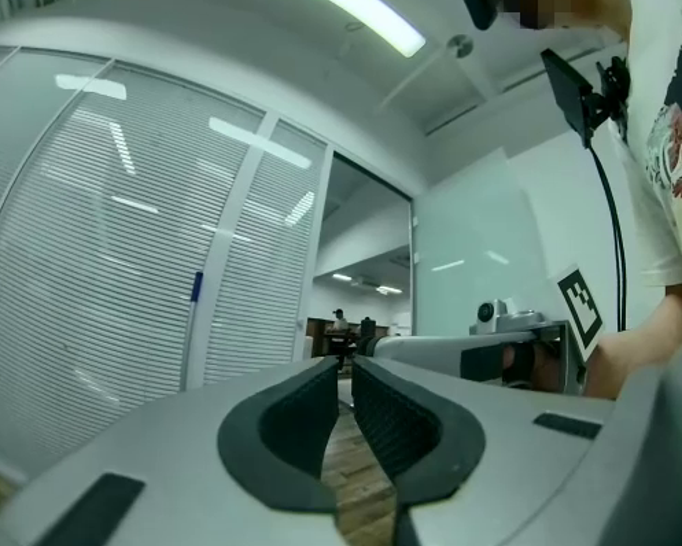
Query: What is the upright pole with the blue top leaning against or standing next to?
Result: The glass partition
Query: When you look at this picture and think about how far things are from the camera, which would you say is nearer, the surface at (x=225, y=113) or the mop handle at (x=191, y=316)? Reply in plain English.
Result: The nearer to the camera, of the surface at (x=225, y=113) and the mop handle at (x=191, y=316), is the mop handle at (x=191, y=316).
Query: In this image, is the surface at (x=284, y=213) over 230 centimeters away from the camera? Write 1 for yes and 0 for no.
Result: 0
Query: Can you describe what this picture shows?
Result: A fisheye view from a gripper with dark jaws shows a bright office room with a striped glass partition, an open doorway to another room, and part of a person on the right.
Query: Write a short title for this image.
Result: Gripper view of an office
